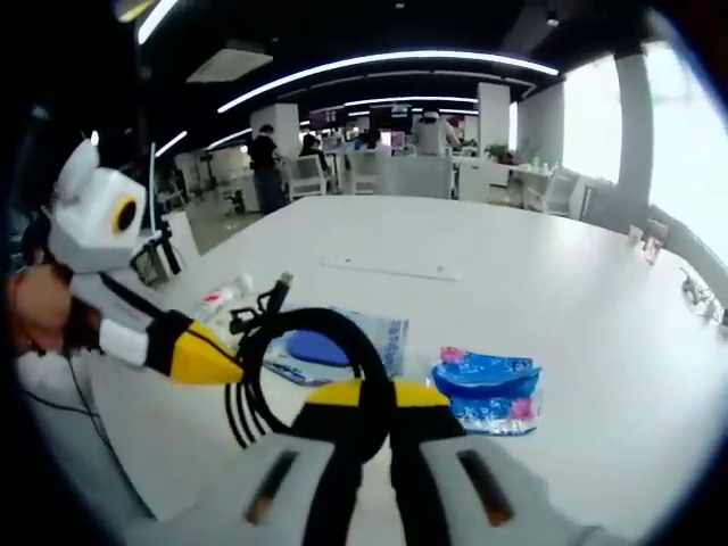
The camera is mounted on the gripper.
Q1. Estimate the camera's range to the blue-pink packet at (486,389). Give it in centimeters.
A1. 21.6 centimeters

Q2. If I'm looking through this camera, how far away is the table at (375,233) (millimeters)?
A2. 648 millimeters

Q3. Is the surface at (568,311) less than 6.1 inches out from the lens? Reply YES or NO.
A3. NO

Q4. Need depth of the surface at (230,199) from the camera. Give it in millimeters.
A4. 4074 millimeters

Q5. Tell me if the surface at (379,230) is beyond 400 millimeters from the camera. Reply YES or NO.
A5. YES

